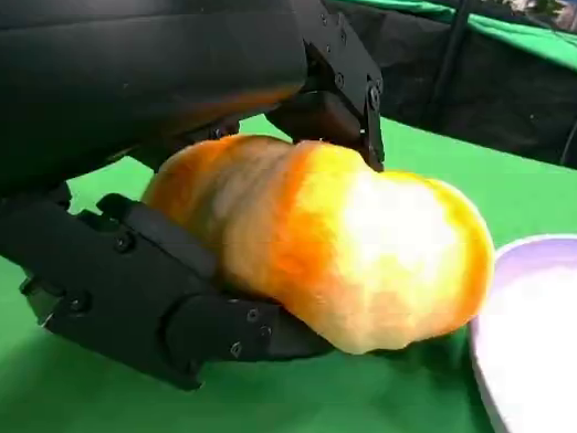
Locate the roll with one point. [332, 254]
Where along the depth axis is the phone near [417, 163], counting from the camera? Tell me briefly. I don't see the phone anywhere in the frame.
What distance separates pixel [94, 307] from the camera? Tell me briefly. Roughly 0.080 m from the viewpoint.
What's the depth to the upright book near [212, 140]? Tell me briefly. No upright book in view, so I can't say.
